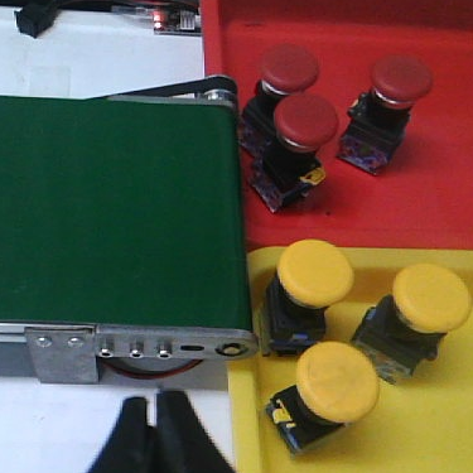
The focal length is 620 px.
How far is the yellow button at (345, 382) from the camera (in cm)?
27.9
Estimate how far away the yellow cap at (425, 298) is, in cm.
29.8
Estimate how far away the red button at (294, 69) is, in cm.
38.1
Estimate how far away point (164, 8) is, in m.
0.512
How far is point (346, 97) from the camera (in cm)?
48.0
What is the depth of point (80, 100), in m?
0.372
